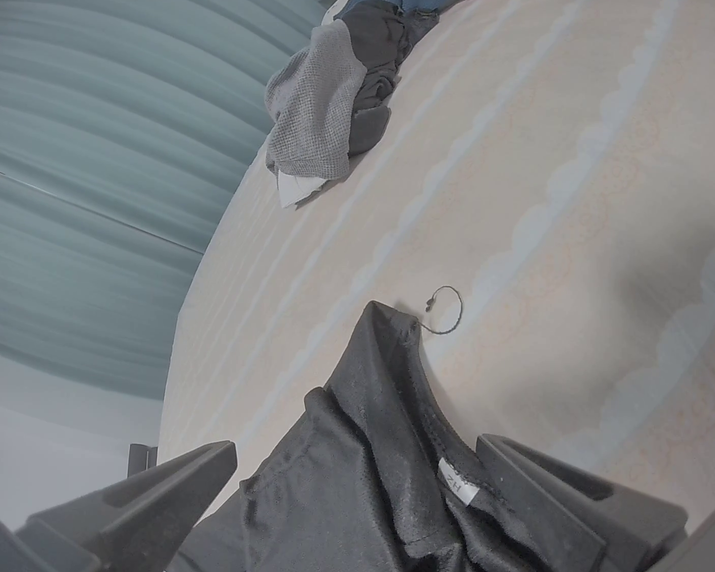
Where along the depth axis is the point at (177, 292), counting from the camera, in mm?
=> 1516mm from the camera.
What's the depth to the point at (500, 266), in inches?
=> The camera is 4.5in from the point at (500, 266).
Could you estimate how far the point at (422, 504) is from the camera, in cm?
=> 8.1cm, roughly.
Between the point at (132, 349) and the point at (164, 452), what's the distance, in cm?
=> That's roughly 141.2cm.
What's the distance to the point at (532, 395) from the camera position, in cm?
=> Roughly 8.4cm.
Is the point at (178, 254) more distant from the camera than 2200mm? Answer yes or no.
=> No
